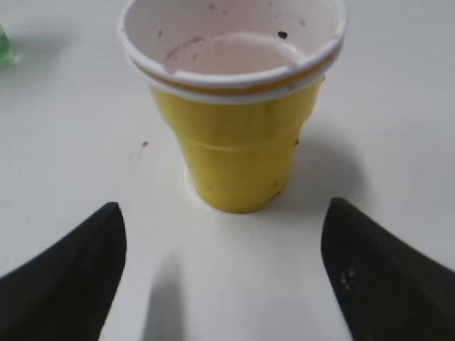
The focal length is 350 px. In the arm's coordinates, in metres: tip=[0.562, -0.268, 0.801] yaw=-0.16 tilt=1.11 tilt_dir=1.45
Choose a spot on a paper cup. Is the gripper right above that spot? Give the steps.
Paper cup: pixel (233, 106)
Going straight down, the gripper lands at: (229, 266)
Offset right in the picture ≈ 0.006 m
Offset up in the picture ≈ 0.016 m
Picture right, in the arm's axes = (cos(yaw), sin(yaw)) = (cos(-0.16), sin(-0.16)) = (0.987, -0.159)
Picture up, in the arm's axes = (-sin(yaw), cos(yaw)) = (0.159, 0.987)
Move = offset right × picture right + offset up × picture up = 0.006 × (0.987, -0.159) + 0.016 × (0.159, 0.987) = (0.008, 0.015) m
Target = tip + move = (0.562, -0.268) + (0.008, 0.015) = (0.570, -0.253) m
Length of the move = √(0.008² + 0.015²) = 0.017 m
Lined up (within 0.02 m)? 0.017 < 0.02, so yes
